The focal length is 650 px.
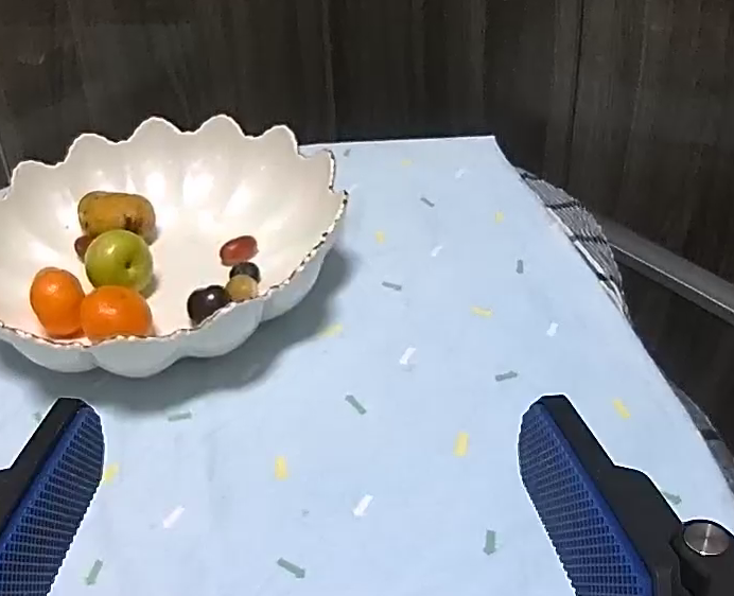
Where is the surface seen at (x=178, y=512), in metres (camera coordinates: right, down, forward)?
(-0.094, 0.112, 0.313)

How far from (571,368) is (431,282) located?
0.122 metres

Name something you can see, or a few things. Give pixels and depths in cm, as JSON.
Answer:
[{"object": "bowl", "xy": [259, 177], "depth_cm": 51.5}]

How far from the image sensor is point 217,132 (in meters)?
0.528

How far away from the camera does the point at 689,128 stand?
479 millimetres

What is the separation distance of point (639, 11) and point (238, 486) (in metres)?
0.459

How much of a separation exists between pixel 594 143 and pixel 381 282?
261 mm

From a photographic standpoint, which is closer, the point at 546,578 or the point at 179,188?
the point at 546,578

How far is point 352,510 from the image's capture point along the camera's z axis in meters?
0.315

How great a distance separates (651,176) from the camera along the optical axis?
0.533 m

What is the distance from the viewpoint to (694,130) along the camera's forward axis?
0.477 meters

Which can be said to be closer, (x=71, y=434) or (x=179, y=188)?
(x=71, y=434)

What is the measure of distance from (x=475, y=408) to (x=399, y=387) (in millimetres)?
47

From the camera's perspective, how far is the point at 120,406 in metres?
0.372

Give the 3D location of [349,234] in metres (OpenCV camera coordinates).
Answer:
(-0.013, -0.049, 0.508)

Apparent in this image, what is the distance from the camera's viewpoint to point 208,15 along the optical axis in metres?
0.687

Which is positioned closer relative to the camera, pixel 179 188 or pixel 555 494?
pixel 555 494

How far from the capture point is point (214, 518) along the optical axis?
0.311 metres
